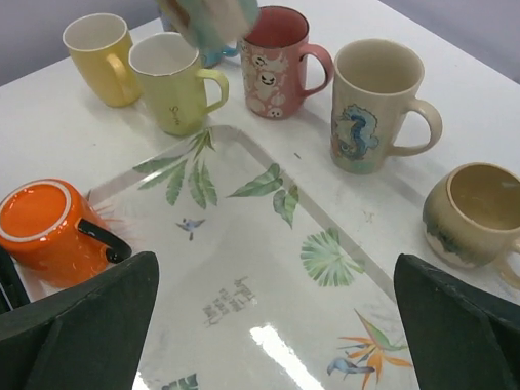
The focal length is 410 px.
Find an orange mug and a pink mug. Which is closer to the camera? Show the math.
Orange mug: pixel (45, 224), depth ≈ 37.4 cm
Pink mug: pixel (276, 49), depth ≈ 47.1 cm
Compare the depths: 37.4 < 47.1
Answer: orange mug
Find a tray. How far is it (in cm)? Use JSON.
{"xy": [276, 356], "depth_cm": 38.8}
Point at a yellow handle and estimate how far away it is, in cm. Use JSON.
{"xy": [202, 74], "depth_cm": 47.3}
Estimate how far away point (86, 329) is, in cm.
9.5
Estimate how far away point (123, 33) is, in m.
0.511
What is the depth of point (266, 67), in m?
0.492
